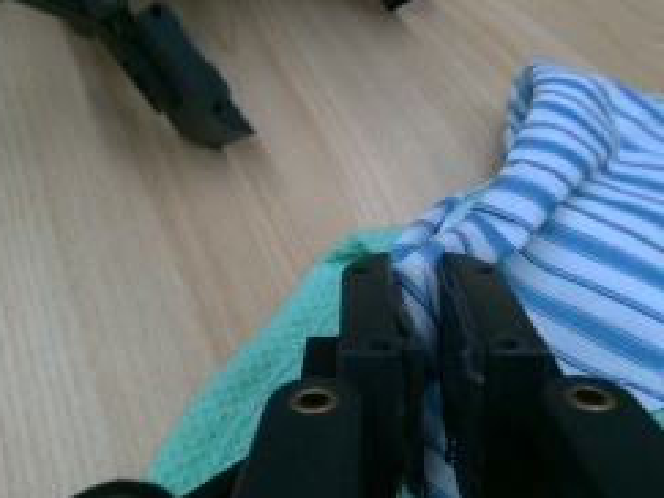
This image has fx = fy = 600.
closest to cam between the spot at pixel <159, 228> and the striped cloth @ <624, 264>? The striped cloth @ <624, 264> is nearer the lens.
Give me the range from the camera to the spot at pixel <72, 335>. 14.7 cm.
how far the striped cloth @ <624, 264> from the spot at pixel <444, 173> 6.6 cm
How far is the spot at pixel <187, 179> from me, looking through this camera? Roughly 17.7 cm.
